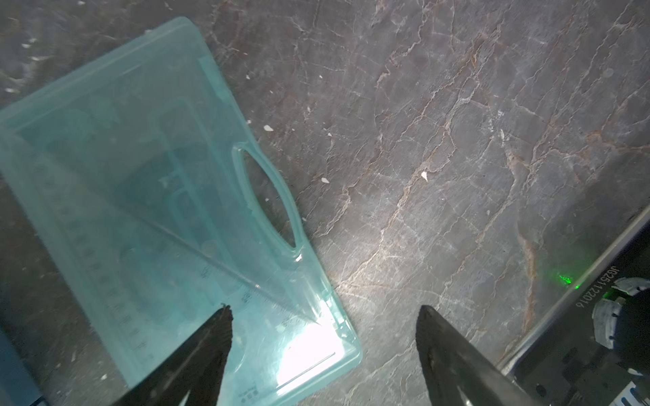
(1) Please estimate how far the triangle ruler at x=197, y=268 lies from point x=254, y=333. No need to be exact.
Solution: 0.06 metres.
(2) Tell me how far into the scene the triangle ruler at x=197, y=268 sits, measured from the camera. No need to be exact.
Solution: 0.17 metres.
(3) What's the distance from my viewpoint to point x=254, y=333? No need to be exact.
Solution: 0.17 metres.
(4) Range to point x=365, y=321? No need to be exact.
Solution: 0.18 metres.
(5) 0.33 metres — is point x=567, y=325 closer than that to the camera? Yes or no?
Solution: Yes.
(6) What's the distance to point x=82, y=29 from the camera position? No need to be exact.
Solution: 0.16 metres.
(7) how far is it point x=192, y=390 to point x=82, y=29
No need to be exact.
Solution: 0.23 metres.
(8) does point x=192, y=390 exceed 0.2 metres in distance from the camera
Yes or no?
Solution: No.
